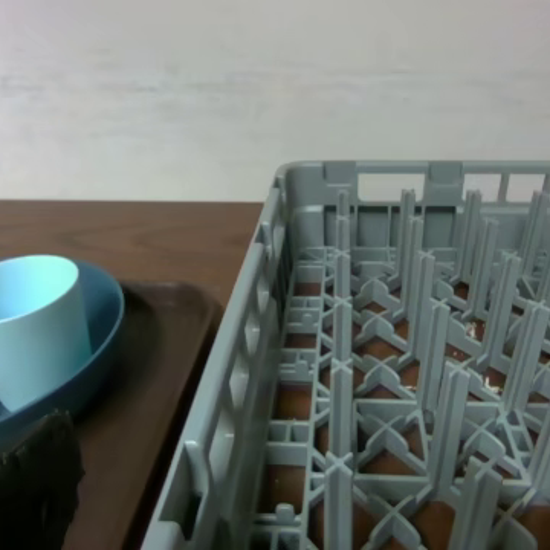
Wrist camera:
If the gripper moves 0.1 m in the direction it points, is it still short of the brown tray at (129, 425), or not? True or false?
true
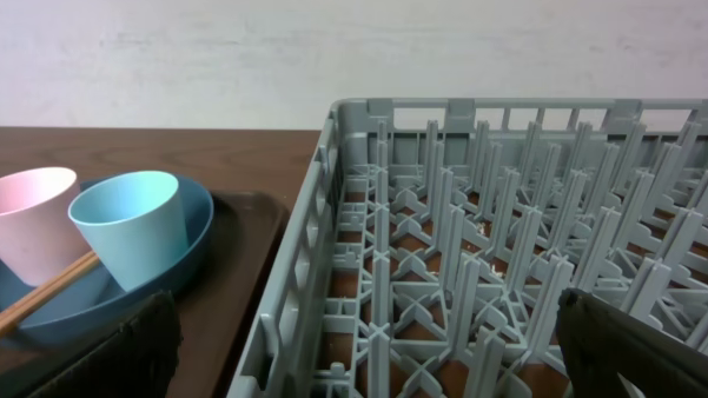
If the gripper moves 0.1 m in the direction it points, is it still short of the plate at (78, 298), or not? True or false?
true
